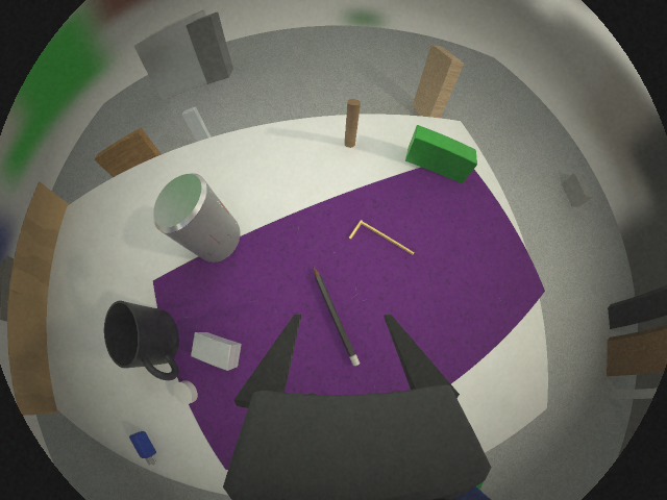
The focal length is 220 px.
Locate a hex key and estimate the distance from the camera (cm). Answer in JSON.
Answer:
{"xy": [378, 232], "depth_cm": 29.0}

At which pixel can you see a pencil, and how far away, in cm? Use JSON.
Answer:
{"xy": [336, 318], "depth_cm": 24.8}

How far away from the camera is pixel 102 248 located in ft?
0.914

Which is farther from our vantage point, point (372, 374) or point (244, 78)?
point (244, 78)

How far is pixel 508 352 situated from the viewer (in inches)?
9.26

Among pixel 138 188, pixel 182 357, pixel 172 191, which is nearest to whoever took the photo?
pixel 172 191

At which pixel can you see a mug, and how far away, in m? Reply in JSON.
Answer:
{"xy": [151, 338], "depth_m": 0.182}

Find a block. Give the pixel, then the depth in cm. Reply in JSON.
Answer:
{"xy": [216, 350], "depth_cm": 20.6}

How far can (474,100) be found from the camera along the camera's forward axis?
1605mm

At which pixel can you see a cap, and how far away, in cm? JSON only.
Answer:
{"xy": [184, 392], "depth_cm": 19.9}

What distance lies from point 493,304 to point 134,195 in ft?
2.268

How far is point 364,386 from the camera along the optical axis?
0.744 ft

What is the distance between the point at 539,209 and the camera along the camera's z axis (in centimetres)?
115.3

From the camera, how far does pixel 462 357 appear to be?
0.236 meters

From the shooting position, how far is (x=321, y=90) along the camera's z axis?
4.862 ft

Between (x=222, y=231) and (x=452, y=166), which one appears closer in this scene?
(x=222, y=231)

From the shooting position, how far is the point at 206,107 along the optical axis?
1.445 m

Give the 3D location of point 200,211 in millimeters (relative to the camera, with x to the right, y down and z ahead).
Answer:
(-130, -37, 186)

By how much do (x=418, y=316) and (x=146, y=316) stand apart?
13.47 inches

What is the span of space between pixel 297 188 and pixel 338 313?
0.190m

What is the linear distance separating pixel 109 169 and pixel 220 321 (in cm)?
162.5

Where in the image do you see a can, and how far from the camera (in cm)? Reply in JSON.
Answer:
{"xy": [196, 218], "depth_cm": 18.4}

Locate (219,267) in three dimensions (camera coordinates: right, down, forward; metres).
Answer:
(-0.157, 0.024, 0.273)
